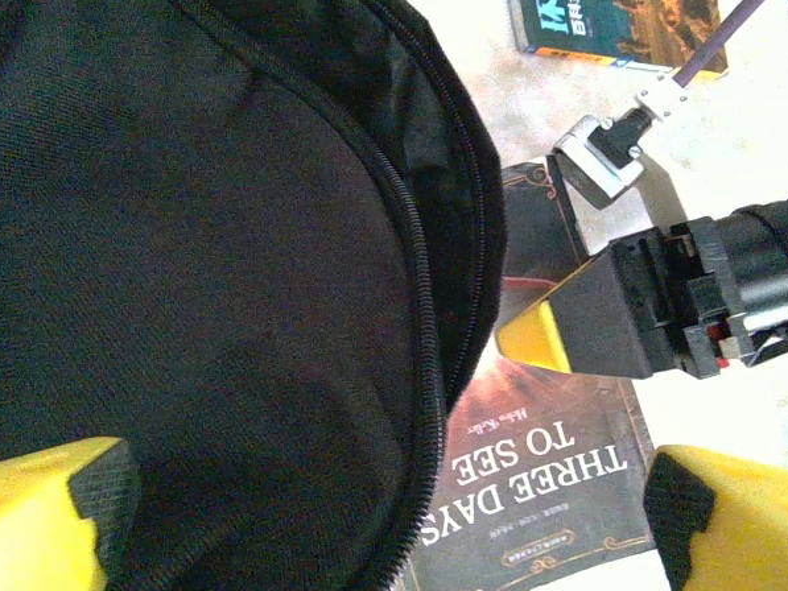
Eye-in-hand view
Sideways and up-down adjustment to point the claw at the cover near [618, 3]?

That's 0.17 metres to the right and 0.09 metres up.

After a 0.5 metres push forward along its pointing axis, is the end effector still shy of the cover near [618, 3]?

no

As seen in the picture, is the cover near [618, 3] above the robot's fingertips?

Yes.

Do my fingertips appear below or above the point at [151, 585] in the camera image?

The fingertips appear above the point at [151, 585] in the camera image.

